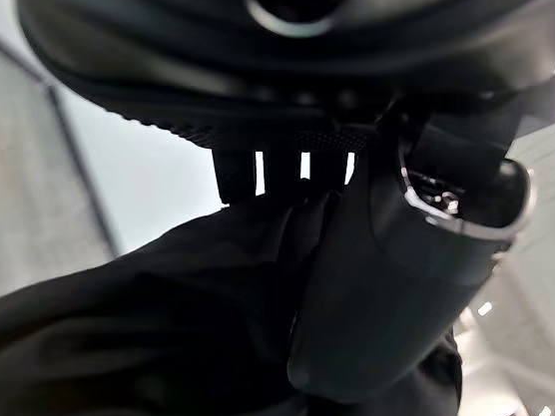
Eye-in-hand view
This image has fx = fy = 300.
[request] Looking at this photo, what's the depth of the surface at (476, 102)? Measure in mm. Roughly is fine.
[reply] 59
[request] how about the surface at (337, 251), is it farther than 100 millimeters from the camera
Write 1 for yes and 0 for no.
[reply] 0
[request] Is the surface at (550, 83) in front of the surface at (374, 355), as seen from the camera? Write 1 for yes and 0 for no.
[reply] 1
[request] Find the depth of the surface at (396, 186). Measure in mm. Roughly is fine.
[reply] 62
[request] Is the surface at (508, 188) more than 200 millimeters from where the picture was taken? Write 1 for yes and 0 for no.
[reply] 0
